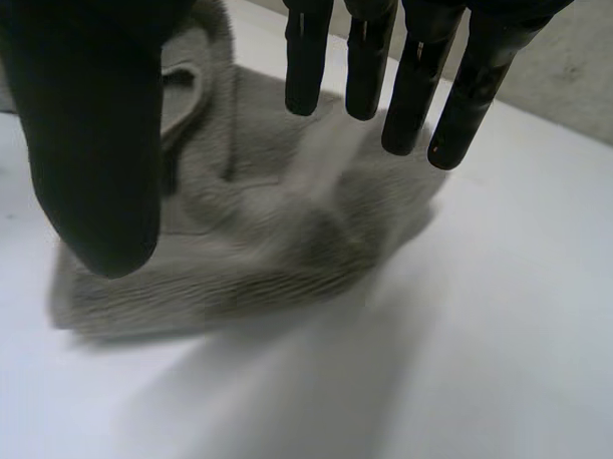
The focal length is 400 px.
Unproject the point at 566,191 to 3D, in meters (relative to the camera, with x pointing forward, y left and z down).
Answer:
(0.458, -0.299, -0.044)

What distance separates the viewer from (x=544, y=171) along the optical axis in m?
0.48

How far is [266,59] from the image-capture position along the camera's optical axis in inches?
24.87

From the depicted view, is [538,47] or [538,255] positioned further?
[538,47]

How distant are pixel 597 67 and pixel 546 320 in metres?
0.46

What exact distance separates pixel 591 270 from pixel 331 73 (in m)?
0.45

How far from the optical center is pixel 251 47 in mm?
658

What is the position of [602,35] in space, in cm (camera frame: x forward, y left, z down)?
(55.1, -41.2, -27.0)

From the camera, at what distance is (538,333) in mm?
294

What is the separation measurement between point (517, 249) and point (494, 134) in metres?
0.24

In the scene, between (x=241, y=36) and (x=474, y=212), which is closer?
(x=474, y=212)

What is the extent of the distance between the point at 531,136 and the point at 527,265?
29.1 cm

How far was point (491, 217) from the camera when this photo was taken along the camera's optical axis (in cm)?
38.8

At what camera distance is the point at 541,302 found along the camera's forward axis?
318 millimetres

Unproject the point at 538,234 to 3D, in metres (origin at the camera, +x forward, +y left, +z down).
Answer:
(0.385, -0.224, 0.004)

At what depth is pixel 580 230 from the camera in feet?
1.33

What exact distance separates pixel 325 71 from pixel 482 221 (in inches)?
14.99

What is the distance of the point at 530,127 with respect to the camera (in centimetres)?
58.2

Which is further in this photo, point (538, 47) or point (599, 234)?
point (538, 47)

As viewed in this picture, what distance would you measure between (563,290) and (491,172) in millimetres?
168

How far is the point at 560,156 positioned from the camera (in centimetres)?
52.4
